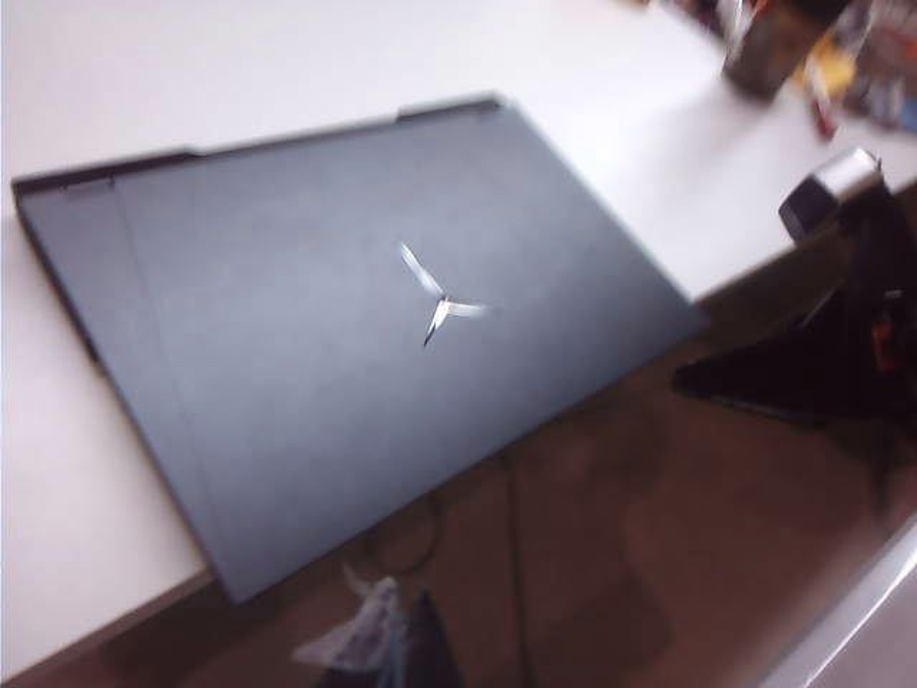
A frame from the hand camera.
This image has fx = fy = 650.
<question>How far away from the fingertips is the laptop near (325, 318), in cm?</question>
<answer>29.0</answer>
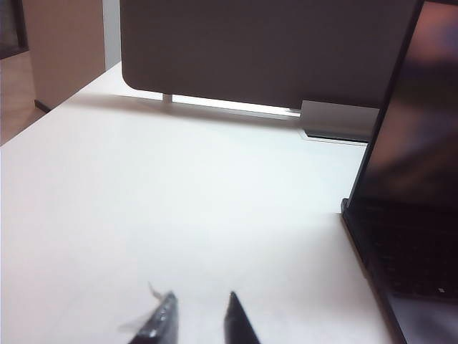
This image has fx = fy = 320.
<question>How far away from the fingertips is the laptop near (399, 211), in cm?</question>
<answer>38.6</answer>
